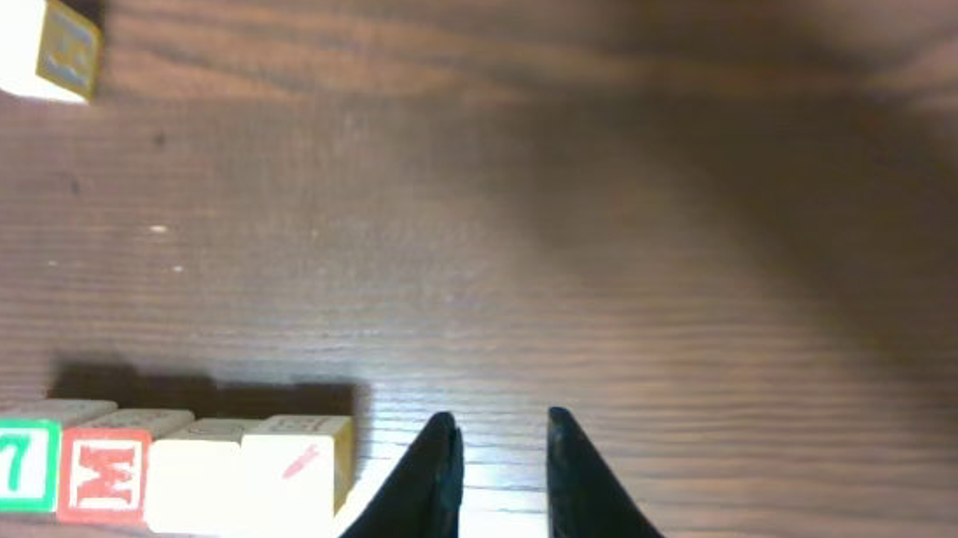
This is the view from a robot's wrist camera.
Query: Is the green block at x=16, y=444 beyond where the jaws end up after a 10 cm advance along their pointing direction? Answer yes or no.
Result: No.
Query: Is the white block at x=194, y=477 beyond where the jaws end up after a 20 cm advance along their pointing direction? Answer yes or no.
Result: No.
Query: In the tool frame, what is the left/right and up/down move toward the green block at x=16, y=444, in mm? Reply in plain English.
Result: The sideways and vertical offset from the gripper's axis to the green block at x=16, y=444 is 158 mm to the left and 65 mm down.
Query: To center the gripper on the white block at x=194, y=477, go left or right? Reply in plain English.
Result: To line up with the white block at x=194, y=477, the gripper must shift left.
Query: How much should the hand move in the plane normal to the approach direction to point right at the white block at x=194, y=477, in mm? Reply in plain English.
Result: Aligning the claw with the white block at x=194, y=477 in the end effector's frame takes 99 mm to the left and 75 mm down.
